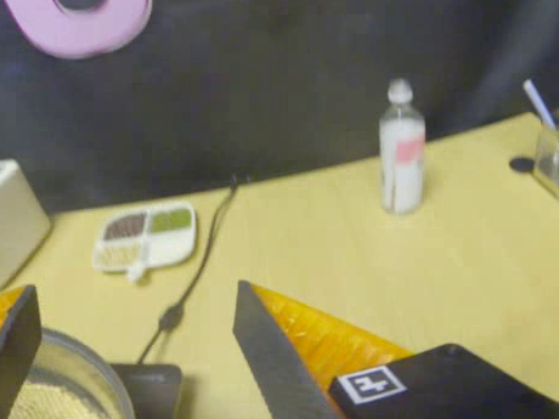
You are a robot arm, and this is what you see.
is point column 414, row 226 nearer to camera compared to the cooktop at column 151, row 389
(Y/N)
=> N
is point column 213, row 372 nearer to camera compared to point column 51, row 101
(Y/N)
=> Y
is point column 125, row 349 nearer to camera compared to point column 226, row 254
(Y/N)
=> Y
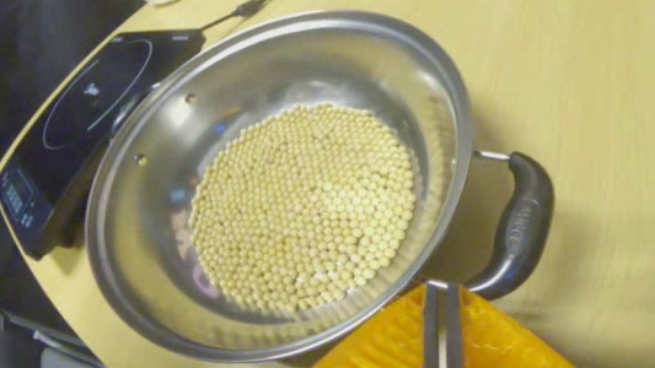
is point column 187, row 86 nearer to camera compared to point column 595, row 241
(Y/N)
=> N
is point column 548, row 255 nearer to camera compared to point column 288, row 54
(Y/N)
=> Y
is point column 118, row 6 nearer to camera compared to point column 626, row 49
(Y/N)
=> N
